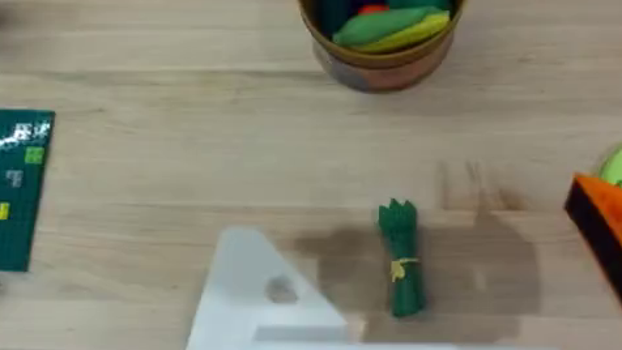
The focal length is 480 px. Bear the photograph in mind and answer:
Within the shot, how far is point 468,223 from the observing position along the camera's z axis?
1.389 ft

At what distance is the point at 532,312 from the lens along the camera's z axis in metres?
0.400

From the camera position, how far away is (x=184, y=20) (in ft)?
1.666

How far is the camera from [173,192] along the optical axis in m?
0.470

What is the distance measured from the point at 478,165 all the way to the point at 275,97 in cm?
20.7

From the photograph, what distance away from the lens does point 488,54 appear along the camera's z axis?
45.4cm

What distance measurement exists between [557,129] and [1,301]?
548 mm

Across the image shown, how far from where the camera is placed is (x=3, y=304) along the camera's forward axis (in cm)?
47.1

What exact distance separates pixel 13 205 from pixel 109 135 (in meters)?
0.113

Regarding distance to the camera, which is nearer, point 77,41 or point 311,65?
point 311,65

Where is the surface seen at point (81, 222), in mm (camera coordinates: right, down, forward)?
(-221, 46, 477)

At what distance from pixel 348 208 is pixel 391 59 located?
14.5cm

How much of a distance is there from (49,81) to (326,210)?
321 mm

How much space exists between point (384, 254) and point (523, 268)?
0.123 metres

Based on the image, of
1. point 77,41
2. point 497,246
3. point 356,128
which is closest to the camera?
point 497,246

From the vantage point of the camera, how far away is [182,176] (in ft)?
1.549

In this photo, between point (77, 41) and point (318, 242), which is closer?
point (318, 242)

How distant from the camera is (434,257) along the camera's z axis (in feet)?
1.384

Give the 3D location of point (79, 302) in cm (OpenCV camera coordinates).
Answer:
(-21.6, 11.9, 46.2)

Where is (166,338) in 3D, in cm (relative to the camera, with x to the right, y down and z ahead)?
(-13.1, 14.9, 44.3)

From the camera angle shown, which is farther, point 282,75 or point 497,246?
point 282,75

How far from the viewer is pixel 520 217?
41.8cm

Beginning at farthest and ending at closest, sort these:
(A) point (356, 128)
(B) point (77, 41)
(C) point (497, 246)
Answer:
(B) point (77, 41) → (A) point (356, 128) → (C) point (497, 246)
